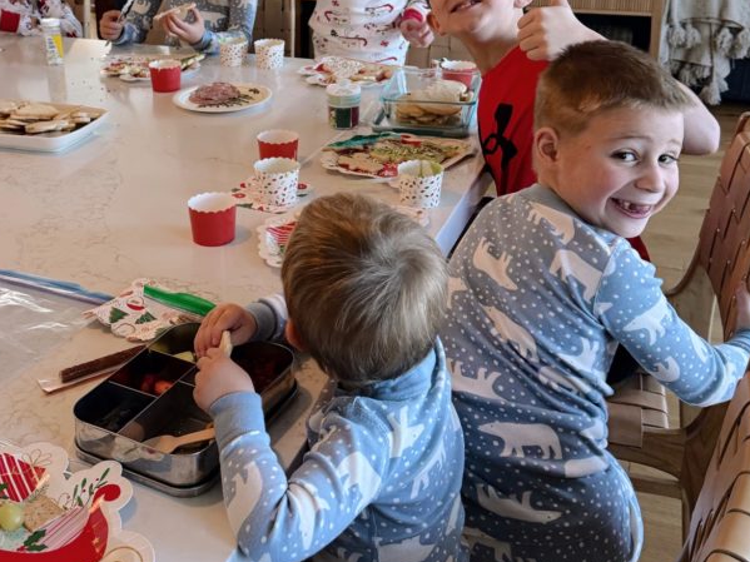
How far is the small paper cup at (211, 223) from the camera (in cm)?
141.1
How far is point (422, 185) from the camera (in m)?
1.528
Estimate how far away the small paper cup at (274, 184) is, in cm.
152.6
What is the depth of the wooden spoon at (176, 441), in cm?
99.2
